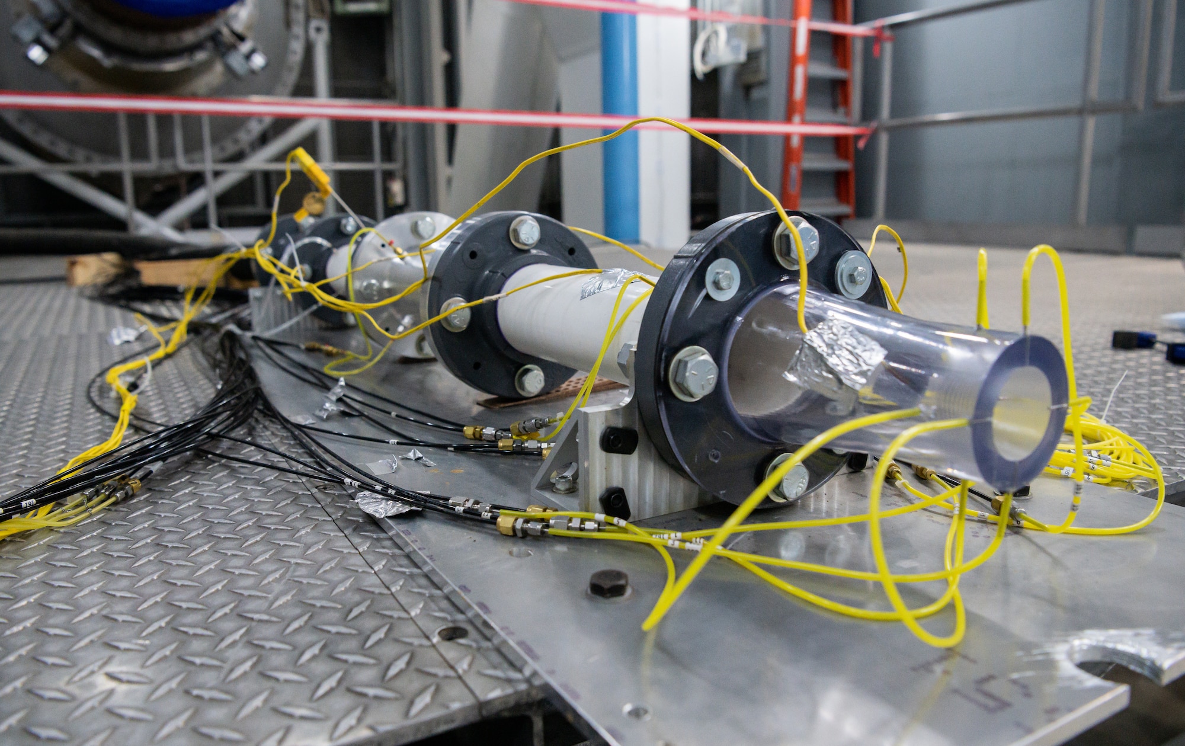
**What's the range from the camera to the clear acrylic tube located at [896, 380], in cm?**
57.3 centimeters

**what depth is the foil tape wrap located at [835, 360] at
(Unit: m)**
0.596 meters

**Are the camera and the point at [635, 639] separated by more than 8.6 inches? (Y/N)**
Y

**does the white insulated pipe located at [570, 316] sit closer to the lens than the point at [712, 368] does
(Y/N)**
N

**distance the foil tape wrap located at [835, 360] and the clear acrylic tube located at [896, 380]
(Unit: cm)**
3.7 centimeters

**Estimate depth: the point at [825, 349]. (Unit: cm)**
60.1 centimeters

